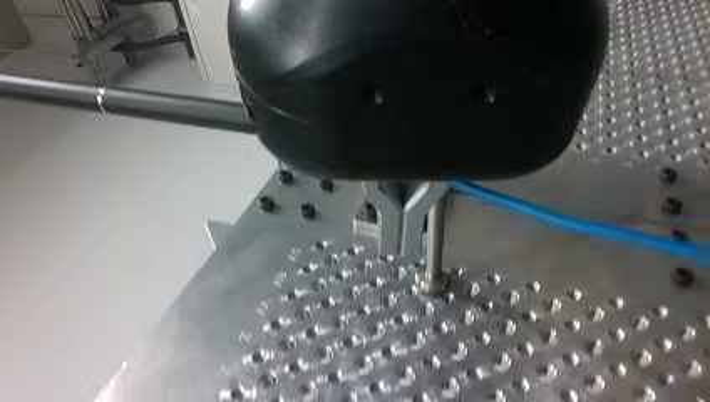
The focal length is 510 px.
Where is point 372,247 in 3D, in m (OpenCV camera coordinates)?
(0.008, 0.021, 0.300)

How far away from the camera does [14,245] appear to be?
1.41m

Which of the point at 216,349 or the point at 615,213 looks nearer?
the point at 216,349

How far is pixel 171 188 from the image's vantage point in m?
1.54

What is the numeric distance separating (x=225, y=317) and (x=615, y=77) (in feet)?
1.21

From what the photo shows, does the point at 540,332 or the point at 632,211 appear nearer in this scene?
the point at 540,332

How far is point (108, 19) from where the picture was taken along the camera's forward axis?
78.85 inches

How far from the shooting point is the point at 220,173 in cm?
157.7

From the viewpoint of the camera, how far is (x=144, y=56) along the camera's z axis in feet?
7.13

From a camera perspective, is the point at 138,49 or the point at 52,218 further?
the point at 138,49

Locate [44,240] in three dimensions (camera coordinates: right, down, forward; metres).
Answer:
(-0.874, 0.078, 1.419)

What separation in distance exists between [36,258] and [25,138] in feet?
2.20

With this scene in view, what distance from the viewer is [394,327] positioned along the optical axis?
256 millimetres

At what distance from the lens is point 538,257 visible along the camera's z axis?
0.935 ft

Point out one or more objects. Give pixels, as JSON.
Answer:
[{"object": "blue cable", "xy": [578, 221]}]

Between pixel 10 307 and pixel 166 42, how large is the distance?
123.1cm

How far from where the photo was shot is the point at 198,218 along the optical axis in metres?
1.43

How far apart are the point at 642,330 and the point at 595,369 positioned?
0.114 ft
